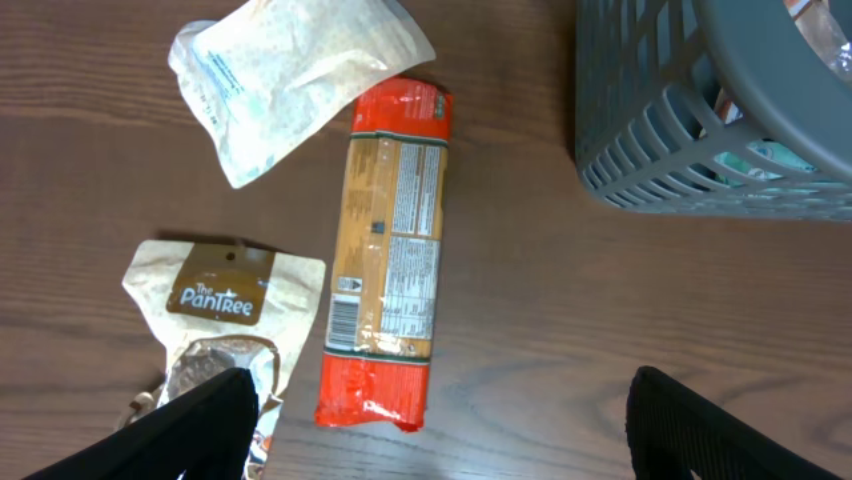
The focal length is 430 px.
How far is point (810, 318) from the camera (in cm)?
36.8
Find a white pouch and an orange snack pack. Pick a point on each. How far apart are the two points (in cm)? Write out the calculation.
White pouch: pixel (288, 87), depth ≈ 36.6 cm
Orange snack pack: pixel (386, 254), depth ≈ 35.2 cm
Offset in the image plane ≈ 16.5 cm
Depth offset = 36.6 - 35.2 = 1.4 cm
Distance = √(offset in the image plane² + depth offset²) = √(16.5² + 1.4²) = 16.6 cm
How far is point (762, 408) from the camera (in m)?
0.362
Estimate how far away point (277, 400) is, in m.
0.368
